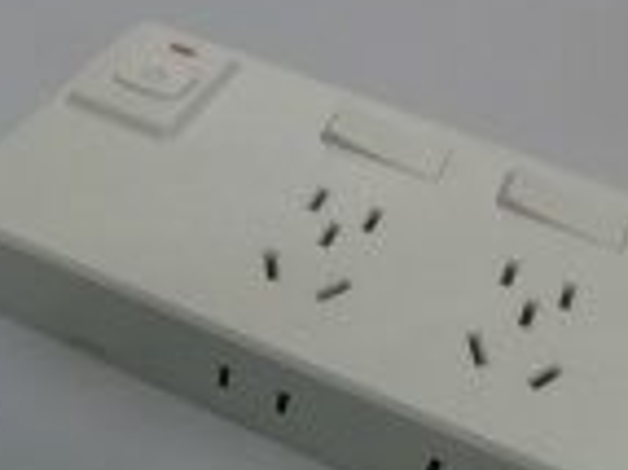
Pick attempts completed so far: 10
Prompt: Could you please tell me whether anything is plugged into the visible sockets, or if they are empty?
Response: They are empty.

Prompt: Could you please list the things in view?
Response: A white power strip with sockets and switches is lying on a plain greyish surface.

Prompt: As seen in the photo, which lies farther from the camera: the strip @ [467, 362] or the surface at [542, 213]?
Response: surface at [542, 213]

Prompt: What's the z-distance of the surface at [212, 397] from the camera, in mm?
Response: 194

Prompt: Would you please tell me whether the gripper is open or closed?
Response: The gripper isn't visible.

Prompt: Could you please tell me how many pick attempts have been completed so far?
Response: 10 pick attempts

